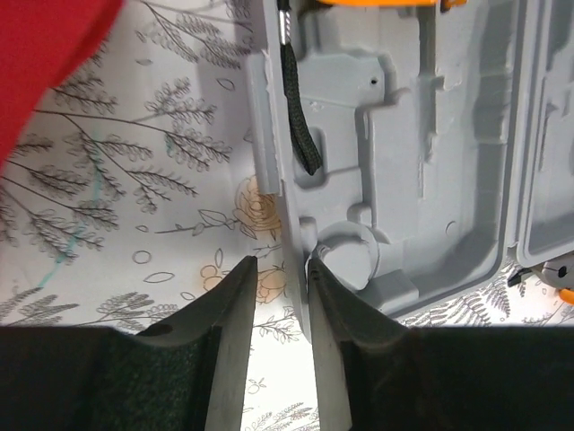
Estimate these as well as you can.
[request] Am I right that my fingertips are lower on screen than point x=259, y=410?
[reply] No.
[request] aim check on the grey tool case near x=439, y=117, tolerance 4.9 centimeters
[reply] No.
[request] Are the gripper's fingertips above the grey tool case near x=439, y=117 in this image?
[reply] No.
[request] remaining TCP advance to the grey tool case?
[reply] Roughly 5.1 centimeters.
